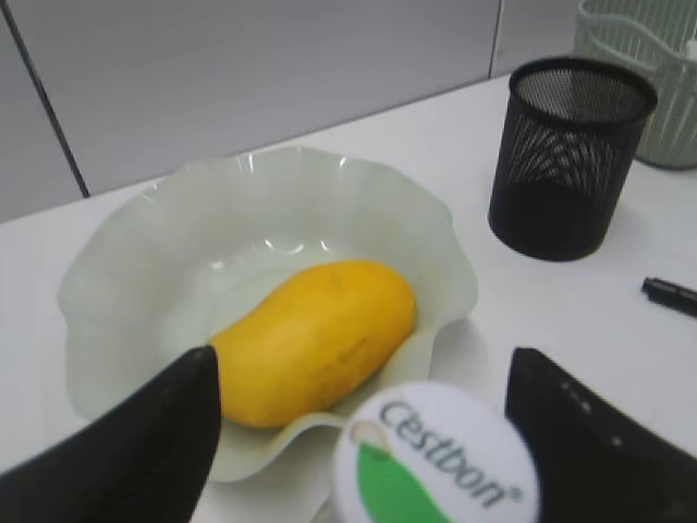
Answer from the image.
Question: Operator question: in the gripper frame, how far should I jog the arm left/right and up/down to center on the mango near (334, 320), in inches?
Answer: It's 0.4 in left and 2.1 in down in the gripper's frame.

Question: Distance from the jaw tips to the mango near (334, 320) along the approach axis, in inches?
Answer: 4.8 in in the pointing direction.

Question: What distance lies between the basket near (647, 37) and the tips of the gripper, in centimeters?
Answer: Looks like 37.6 cm.

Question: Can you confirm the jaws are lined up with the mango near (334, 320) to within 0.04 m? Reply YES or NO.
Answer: NO

